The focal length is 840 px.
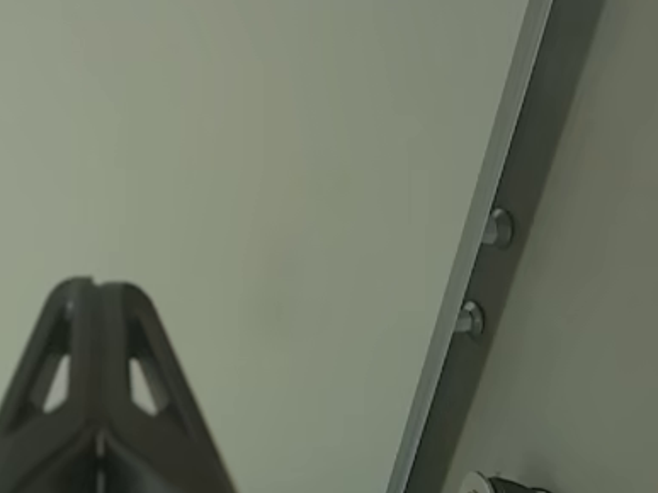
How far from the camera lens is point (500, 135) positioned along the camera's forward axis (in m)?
0.765

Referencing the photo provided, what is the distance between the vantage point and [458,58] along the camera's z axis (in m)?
0.713

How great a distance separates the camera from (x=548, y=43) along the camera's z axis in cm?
82.2

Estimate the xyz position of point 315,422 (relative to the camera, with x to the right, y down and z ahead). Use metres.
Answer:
(-0.015, 0.176, 0.866)

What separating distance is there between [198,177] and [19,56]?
0.586ft

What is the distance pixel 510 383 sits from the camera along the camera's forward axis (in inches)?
34.86

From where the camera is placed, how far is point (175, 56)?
0.628 meters

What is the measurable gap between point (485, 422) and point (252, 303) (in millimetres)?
295

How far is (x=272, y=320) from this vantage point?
784 mm

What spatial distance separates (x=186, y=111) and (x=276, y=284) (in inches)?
7.52

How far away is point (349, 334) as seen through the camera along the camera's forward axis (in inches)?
32.37

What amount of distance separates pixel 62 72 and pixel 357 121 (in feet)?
0.804

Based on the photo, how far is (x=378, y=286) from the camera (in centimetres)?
80.5

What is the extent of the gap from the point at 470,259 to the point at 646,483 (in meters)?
0.223

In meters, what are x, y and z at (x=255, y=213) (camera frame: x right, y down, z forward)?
(-0.060, -0.028, 0.722)

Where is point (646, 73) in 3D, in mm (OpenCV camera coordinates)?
(230, -130, 717)

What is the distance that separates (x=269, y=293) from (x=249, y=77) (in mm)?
206

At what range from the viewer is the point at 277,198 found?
2.369ft
